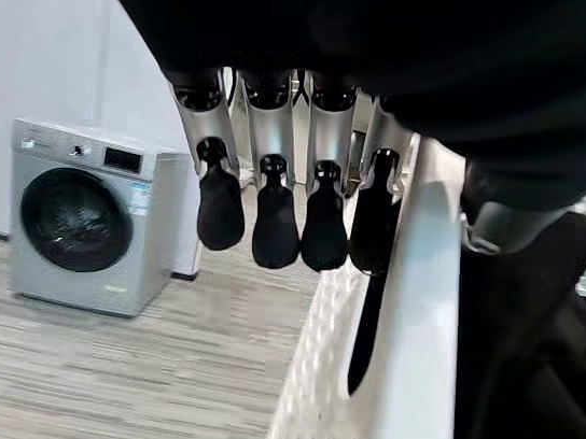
How far apart, point to point, are point (307,427) and point (159,355)? Give it in cm.

135.1 centimetres.

How far away does point (17,283) sit from the point where this was shot? Give it in cm.

134.2 centimetres.

For my depth test, please say which of point (228,385) and point (307,427) is the farther object.

Point (228,385).

Depth to point (11,378), please. Give it in cm.

105.1 centimetres.

Measure point (11,378) to point (404,374), straight line. Give it in cm.

139.7 centimetres.

